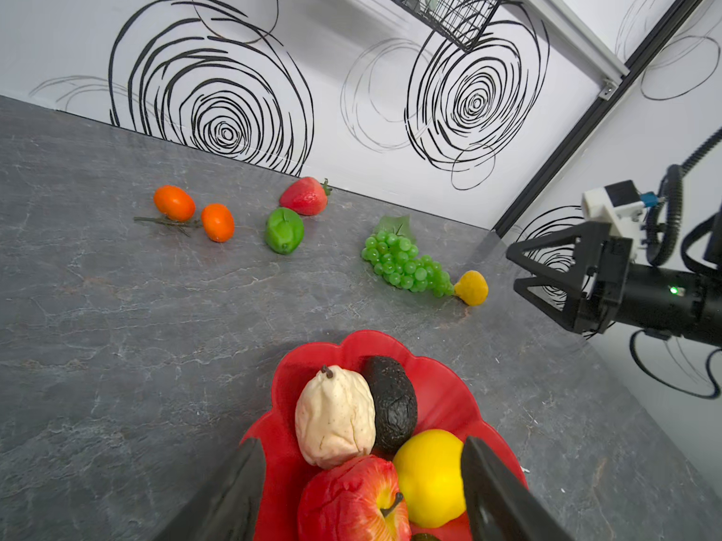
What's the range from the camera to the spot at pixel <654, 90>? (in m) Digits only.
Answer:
0.674
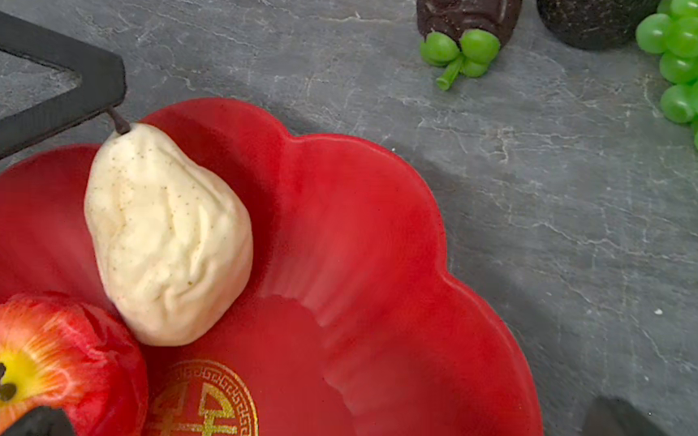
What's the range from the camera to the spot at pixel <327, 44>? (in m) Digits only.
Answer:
0.339
